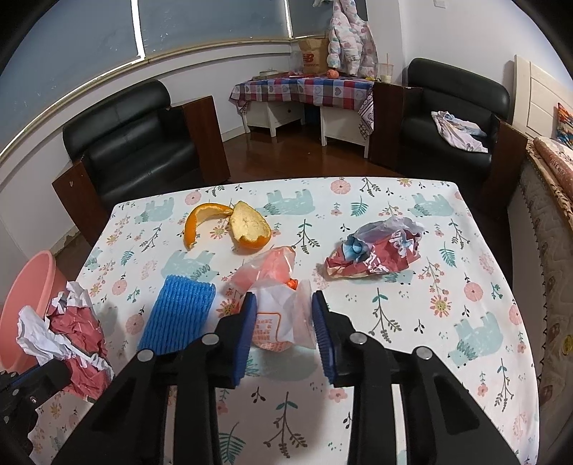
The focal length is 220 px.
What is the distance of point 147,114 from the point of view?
1062 millimetres

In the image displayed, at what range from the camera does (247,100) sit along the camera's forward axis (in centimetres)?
165.2

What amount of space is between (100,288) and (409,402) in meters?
0.290

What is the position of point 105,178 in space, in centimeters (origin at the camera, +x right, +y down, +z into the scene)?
(-95.6, -34.3, 84.4)

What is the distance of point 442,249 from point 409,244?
0.160ft

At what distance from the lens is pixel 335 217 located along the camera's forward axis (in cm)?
22.3

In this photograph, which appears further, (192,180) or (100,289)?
(192,180)

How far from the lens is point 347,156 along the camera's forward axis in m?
1.383

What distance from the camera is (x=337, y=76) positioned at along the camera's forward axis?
1144mm

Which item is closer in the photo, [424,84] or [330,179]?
[330,179]

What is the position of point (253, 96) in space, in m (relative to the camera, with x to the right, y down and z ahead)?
(-0.267, -1.243, 1.561)

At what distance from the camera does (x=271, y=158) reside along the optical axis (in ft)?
4.812

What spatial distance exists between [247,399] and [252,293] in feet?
0.242

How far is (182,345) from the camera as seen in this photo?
13.5 cm

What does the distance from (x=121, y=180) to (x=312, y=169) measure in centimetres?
107.3

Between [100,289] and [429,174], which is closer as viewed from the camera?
[100,289]

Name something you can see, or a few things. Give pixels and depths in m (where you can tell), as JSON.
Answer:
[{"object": "blue foam net sleeve", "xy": [177, 314]}, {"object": "desk", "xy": [412, 328], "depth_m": 0.135}]

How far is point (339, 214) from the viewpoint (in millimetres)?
226
